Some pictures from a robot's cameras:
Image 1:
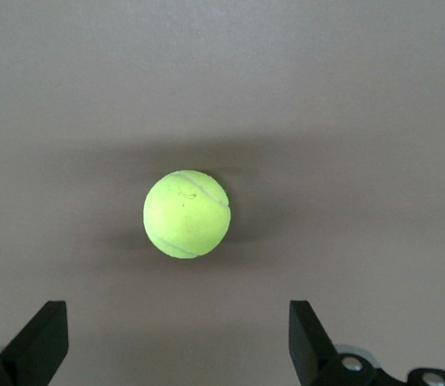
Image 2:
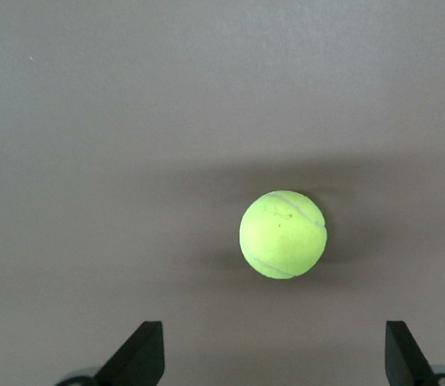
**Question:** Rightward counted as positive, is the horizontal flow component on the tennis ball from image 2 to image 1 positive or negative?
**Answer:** negative

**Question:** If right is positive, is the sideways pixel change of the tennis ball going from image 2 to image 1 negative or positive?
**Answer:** negative

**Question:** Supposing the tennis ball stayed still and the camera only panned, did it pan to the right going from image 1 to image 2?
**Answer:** no

